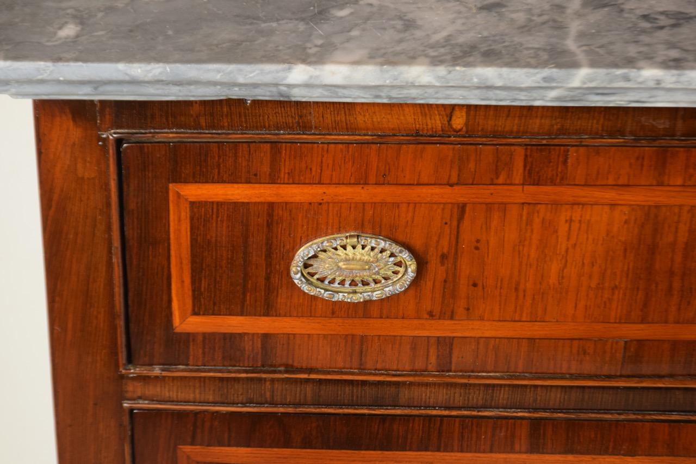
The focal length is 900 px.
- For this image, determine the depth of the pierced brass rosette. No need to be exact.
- 68 centimetres
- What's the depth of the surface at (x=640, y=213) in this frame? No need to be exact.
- 67 centimetres
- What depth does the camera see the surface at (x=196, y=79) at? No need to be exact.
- 59 centimetres
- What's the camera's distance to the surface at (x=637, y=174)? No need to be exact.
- 66 centimetres
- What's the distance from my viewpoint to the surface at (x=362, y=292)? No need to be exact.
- 68 centimetres
